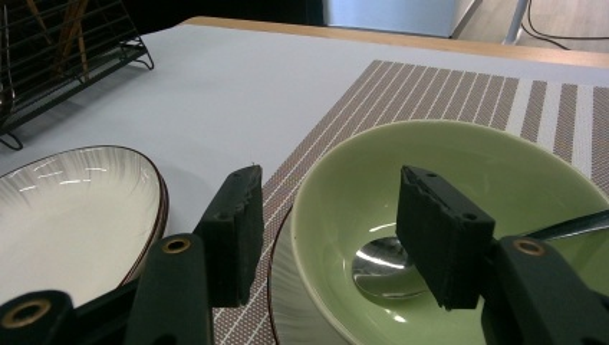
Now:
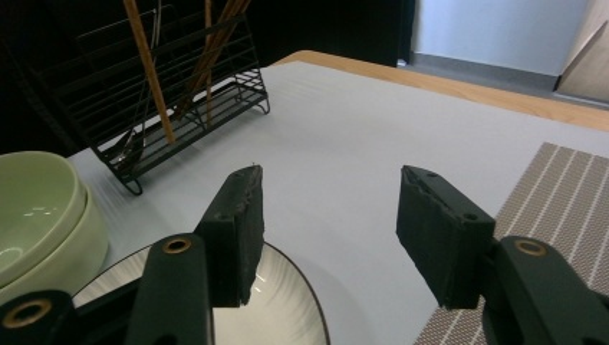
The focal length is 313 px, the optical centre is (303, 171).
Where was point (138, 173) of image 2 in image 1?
[11, 126]
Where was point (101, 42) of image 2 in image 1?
out of view
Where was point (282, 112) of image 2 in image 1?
[168, 67]
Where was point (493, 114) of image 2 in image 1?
[342, 46]
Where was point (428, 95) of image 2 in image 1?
[295, 38]
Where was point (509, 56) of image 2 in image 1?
[408, 22]
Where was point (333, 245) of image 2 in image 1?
[198, 154]
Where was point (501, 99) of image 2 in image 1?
[357, 37]
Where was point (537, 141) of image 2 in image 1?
[370, 60]
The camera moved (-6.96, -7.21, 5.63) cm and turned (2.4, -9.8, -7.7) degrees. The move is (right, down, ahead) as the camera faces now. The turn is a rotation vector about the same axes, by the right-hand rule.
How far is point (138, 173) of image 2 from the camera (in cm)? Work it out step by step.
Same point in image 1: (11, 126)
Lens distortion: small
With the camera's turn undone = (11, 126) rotated by (-2.4, 9.8, 7.7) degrees = (106, 114)
Shift in y = 114 − 173 = -59 px
Pixels from centre = 114 − 171 = -57 px
Depth = (focal length × move down − pixels from centre × move ahead) / shift = (313 × (-7.21) − (-57) × 5.63) / (-59) = (-2256.73 − (-320.91)) / (-59) = -1935.82 / (-59) = 32.8 cm
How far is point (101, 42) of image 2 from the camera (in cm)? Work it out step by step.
Same point in image 1: out of view, so can't triangulate
Depth by eye ≈ 95.5 cm
